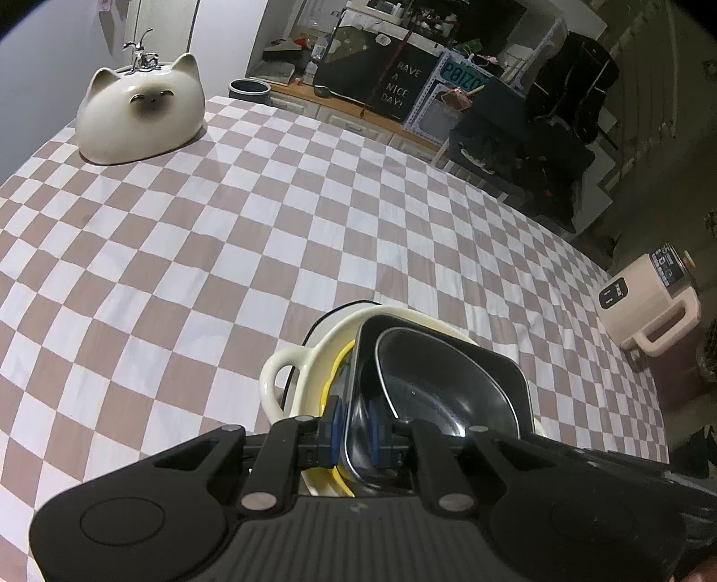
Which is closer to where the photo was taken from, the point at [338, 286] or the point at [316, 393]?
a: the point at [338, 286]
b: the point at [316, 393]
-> b: the point at [316, 393]
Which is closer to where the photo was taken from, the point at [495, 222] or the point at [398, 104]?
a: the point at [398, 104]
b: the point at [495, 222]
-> b: the point at [495, 222]
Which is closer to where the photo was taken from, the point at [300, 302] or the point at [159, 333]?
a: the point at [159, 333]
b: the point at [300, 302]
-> a: the point at [159, 333]
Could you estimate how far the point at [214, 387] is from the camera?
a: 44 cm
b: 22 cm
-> b: 22 cm
